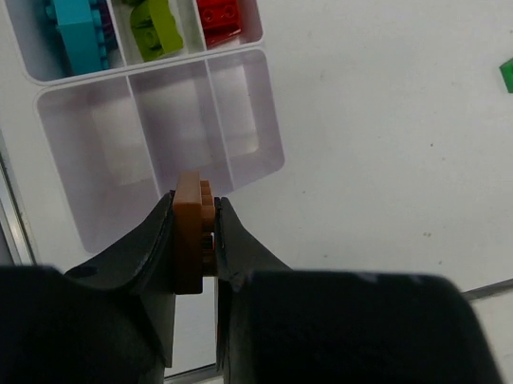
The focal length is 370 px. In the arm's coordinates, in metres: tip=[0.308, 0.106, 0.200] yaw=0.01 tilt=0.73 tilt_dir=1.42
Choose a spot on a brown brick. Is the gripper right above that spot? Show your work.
Brown brick: pixel (188, 243)
Where the gripper would land: (198, 202)
Gap right in the picture ≈ -0.006 m
Gap up in the picture ≈ -0.003 m
Picture right, in the arm's axes = (cos(yaw), sin(yaw)) = (cos(0.01), sin(0.01)) = (1.000, 0.010)
Picture up, in the arm's axes = (-sin(yaw), cos(yaw)) = (-0.010, 1.000)
Move = gap right × picture right + gap up × picture up = -0.006 × (1.000, 0.010) + (-0.003) × (-0.010, 1.000) = (-0.006, -0.003) m
New position = tip + move = (0.308, 0.106) + (-0.006, -0.003) = (0.302, 0.103) m
Length of the move = √((-0.006)² + (-0.003)²) = 0.007 m
Lined up (within 0.02 m)? 0.007 < 0.02, so yes
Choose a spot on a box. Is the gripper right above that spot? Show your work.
Box: pixel (149, 71)
Where the gripper would land: (198, 202)
Gap right in the picture ≈ -0.020 m
Gap up in the picture ≈ 0.056 m
Picture right, in the arm's axes = (cos(yaw), sin(yaw)) = (cos(0.01), sin(0.01)) = (1.000, 0.010)
Picture up, in the arm's axes = (-sin(yaw), cos(yaw)) = (-0.010, 1.000)
Move = gap right × picture right + gap up × picture up = -0.020 × (1.000, 0.010) + 0.056 × (-0.010, 1.000) = (-0.021, 0.056) m
New position = tip + move = (0.308, 0.106) + (-0.021, 0.056) = (0.287, 0.162) m
Length of the move = √((-0.021)² + 0.056²) = 0.060 m
Lined up (within 0.02 m)? 0.060 ≥ 0.02, so no
